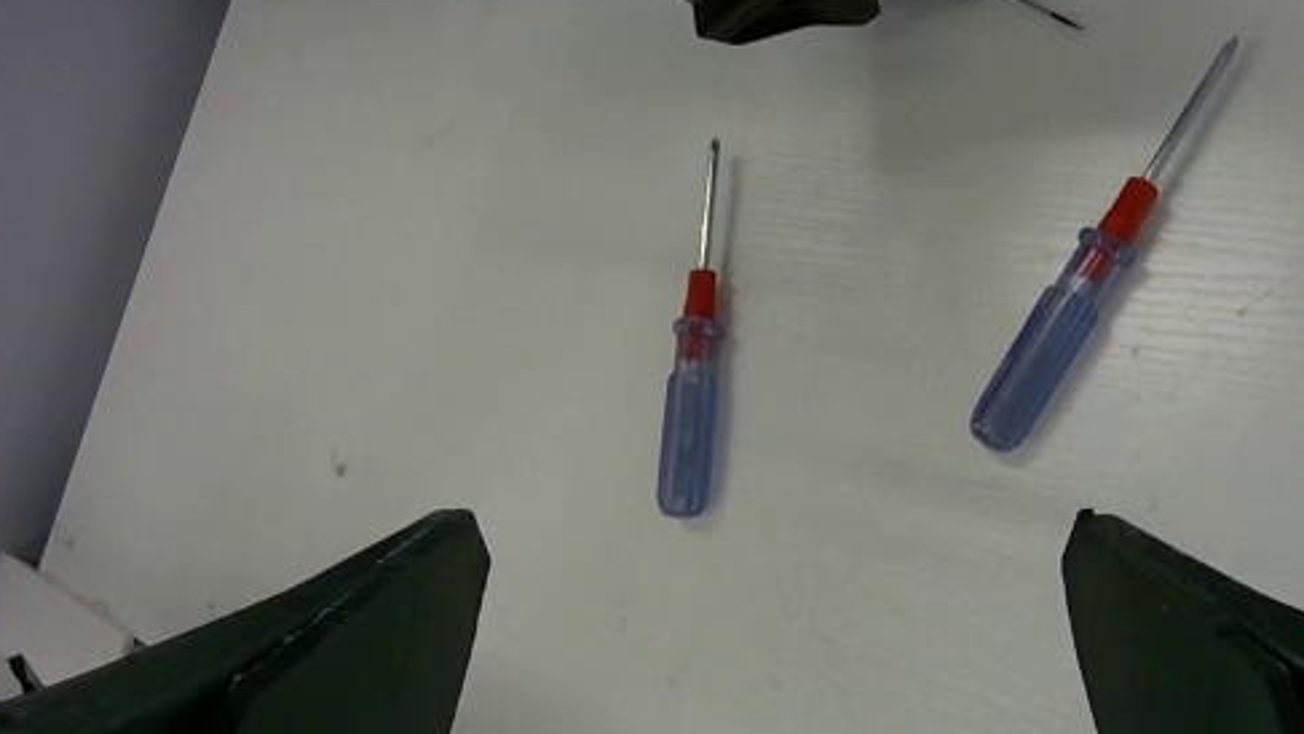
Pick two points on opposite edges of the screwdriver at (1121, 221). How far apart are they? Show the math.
Real size ≈ 15.9 cm
Opposite edges: (987, 446), (1229, 41)
Size in the image = sqrt((1229 - 987)^2 + (446 - 41)^2) = 472 px
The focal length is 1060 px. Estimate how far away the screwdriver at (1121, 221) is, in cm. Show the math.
Distance = focal length * real size / size in the image = 1060 * 15.9 / 472 = 35.7 cm
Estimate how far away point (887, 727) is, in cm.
36.8
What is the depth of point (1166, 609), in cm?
10.9
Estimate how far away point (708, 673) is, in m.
0.411
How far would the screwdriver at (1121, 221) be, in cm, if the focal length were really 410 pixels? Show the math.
Distance = focal length * real size / size in the image = 410 * 15.9 / 472 = 13.8 cm
